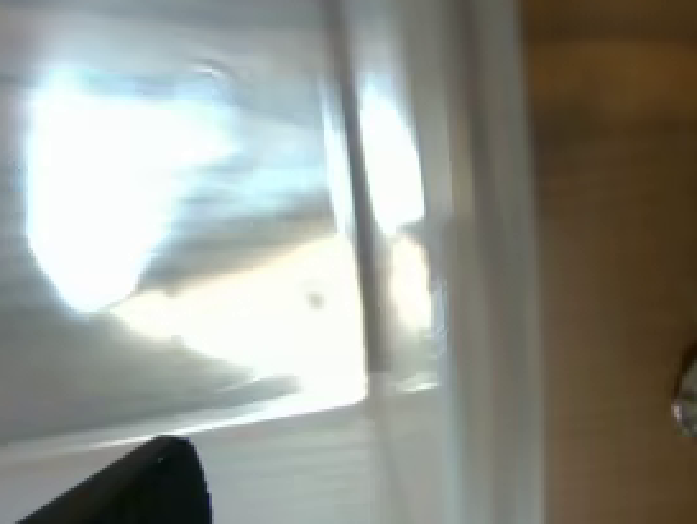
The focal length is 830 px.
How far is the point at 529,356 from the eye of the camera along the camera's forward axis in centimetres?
20.0

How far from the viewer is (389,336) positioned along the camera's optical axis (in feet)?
0.635

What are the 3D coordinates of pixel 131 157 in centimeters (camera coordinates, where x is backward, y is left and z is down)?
(-16.7, 4.1, -2.0)

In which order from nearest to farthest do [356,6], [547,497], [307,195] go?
[356,6]
[307,195]
[547,497]

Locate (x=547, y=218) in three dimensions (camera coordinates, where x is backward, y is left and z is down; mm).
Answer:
(-178, -44, -10)

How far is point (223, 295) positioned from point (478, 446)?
3.07 inches

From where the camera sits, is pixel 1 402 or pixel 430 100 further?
pixel 1 402

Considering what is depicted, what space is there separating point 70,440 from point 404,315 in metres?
0.082

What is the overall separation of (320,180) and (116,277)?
1.85 inches

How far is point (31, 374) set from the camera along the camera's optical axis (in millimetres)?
194

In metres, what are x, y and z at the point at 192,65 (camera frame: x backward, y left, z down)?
(-0.157, 0.028, -0.036)

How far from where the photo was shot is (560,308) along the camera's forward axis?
0.192m

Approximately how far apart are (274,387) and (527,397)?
0.062 meters

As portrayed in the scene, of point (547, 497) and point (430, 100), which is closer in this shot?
point (430, 100)

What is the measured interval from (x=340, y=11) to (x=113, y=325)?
0.276 ft

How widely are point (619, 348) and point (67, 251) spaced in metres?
0.126

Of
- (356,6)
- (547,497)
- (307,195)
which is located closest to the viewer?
(356,6)

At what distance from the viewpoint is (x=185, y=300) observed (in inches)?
7.30

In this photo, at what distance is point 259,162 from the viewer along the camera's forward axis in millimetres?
168

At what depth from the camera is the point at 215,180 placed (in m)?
0.170

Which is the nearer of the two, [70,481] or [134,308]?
[134,308]

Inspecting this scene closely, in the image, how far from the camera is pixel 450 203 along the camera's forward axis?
0.575ft

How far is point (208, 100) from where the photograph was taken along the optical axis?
0.161 metres
